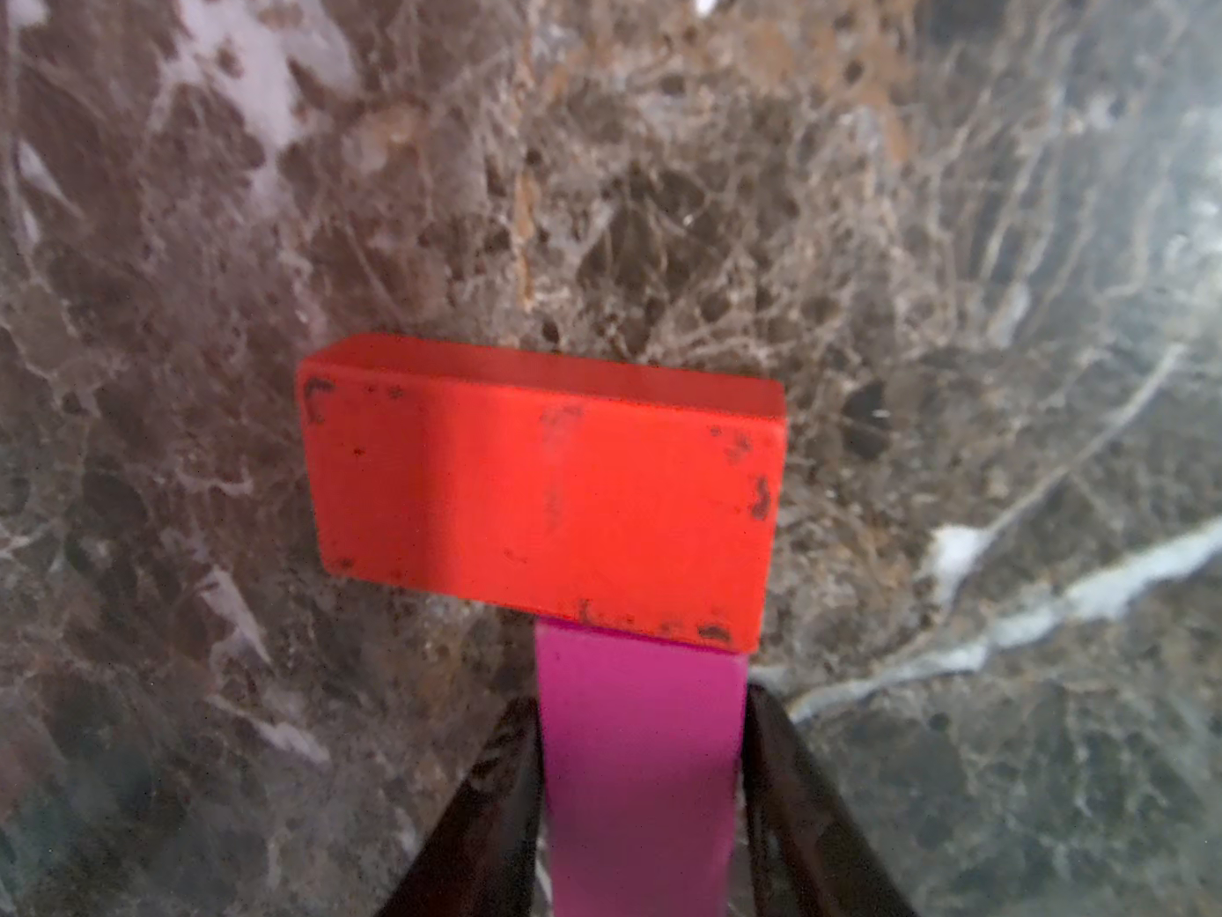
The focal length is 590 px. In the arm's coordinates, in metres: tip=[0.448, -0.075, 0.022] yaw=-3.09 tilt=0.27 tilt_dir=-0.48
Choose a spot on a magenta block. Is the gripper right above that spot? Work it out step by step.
Magenta block: at (638, 784)
Going straight down, the gripper lands at: (641, 726)
Gap right in the image ≈ 0.001 m
Gap up in the image ≈ 0.000 m
Image right, in the arm's axes = (cos(yaw), sin(yaw)) = (cos(-3.09), sin(-3.09)) = (-0.999, -0.052)
Image up, in the arm's axes = (-sin(yaw), cos(yaw)) = (0.052, -0.999)
Move = gap right × image right + gap up × image up = 0.001 × (-0.999, -0.052) + 0.000 × (0.052, -0.999) = (-0.001, 0.000) m
Target = tip + move = (0.448, -0.075) + (-0.001, 0.000) = (0.447, -0.075) m
Distance to move = √((-0.001)² + 0.000²) = 0.001 m
Lined up (within 0.02 m)? 0.001 < 0.02, so yes
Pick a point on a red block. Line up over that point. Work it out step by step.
Red block: at (541, 483)
Going straight down, the gripper lands at: (641, 726)
Gap right in the image ≈ -0.011 m
Gap up in the image ≈ 0.045 m
Image right, in the arm's axes = (cos(yaw), sin(yaw)) = (cos(-3.09), sin(-3.09)) = (-0.999, -0.052)
Image up, in the arm's axes = (-sin(yaw), cos(yaw)) = (0.052, -0.999)
Move = gap right × image right + gap up × image up = -0.011 × (-0.999, -0.052) + 0.045 × (0.052, -0.999) = (0.013, -0.044) m
Target = tip + move = (0.448, -0.075) + (0.013, -0.044) = (0.461, -0.119) m
Distance to move = √(0.013² + (-0.044)²) = 0.046 m
Lined up before the move (within 0.02 m)? 0.046 ≥ 0.02, so no
